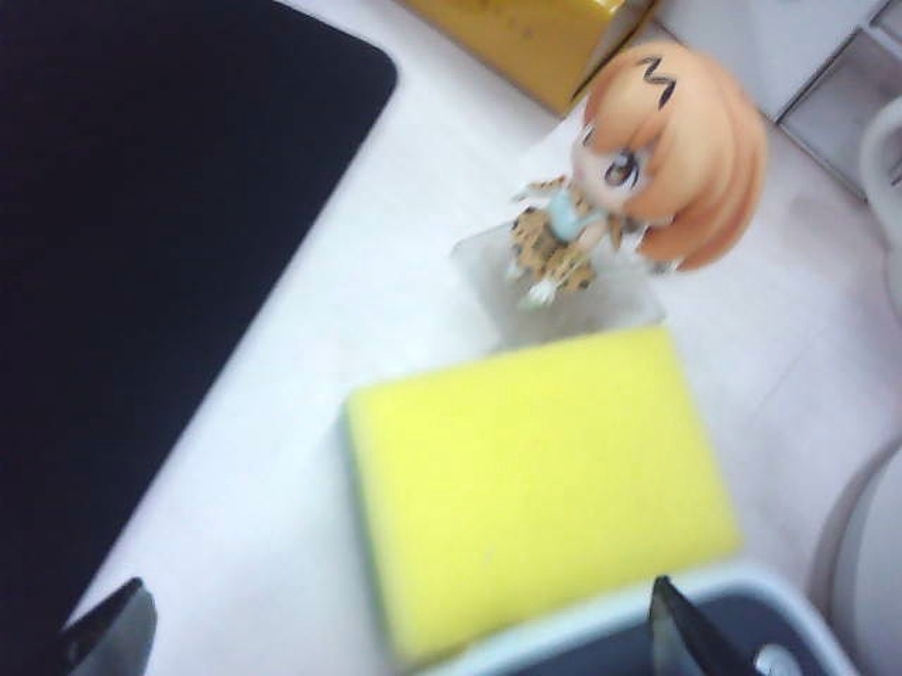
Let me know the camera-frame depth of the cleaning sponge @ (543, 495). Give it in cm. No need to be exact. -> Roughly 17 cm.
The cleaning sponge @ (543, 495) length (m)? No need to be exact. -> Roughly 0.10 m.
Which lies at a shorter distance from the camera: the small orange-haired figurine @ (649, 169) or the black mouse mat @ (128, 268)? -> The small orange-haired figurine.
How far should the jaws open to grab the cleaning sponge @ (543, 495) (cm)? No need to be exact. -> Roughly 7 cm.
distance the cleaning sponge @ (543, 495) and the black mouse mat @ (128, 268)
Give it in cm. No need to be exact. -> Roughly 15 cm.
